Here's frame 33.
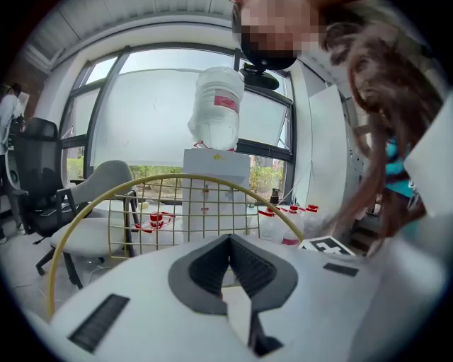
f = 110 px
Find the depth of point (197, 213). about 456 mm
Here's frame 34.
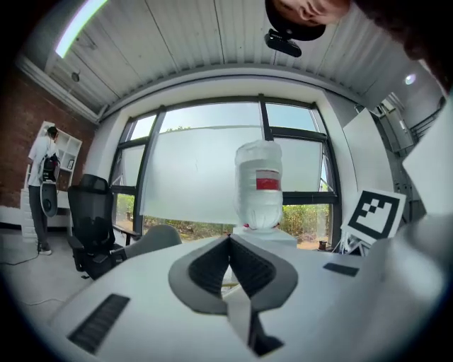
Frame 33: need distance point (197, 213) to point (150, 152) about 948 mm
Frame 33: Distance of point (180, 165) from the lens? about 1057 mm
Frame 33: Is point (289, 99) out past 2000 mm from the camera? no
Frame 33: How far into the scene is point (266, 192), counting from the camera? about 1411 mm
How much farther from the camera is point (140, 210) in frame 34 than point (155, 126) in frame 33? 299 mm
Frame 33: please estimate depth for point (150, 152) about 961 mm
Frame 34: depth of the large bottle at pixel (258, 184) about 496 mm
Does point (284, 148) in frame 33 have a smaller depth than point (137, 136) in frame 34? yes
